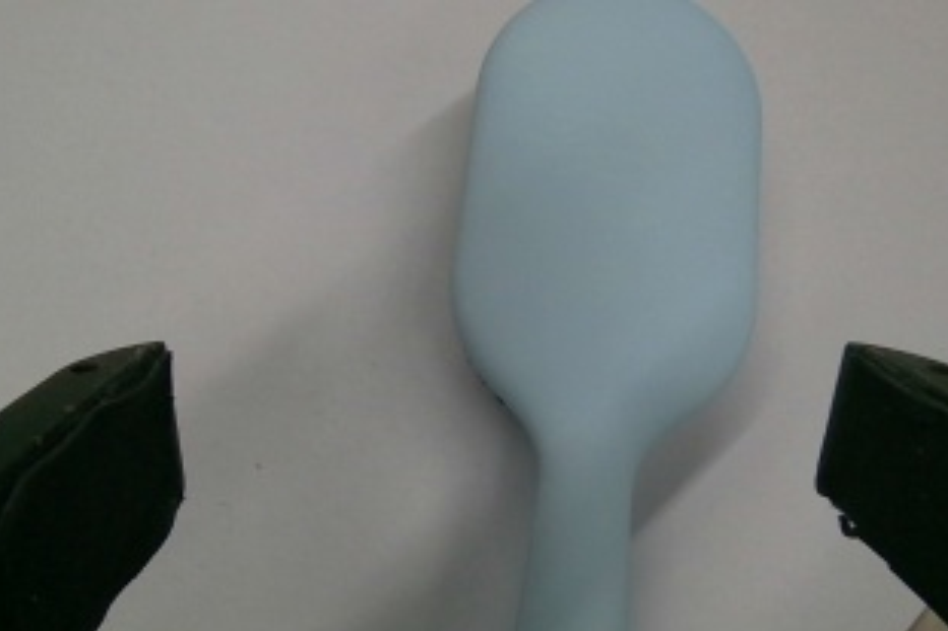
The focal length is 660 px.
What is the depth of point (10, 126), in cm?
20.1
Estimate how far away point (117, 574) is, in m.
0.08
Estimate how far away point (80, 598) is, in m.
0.07
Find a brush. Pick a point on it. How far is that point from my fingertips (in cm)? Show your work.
Where the fingertips would meet: pixel (516, 377), depth ≈ 11.2 cm
Brush: pixel (611, 275), depth ≈ 14.9 cm
Ahead = object depth − fingertip depth = 14.9 − 11.2 = 3.7 cm
Right of the fingertips ≈ 2.5 cm
Down from the fingertips ≈ -2.2 cm
Straight-line distance = √(ahead² + right² + down²) = √(3.7² + 2.5² + (-2.2)²) = 5.0 cm
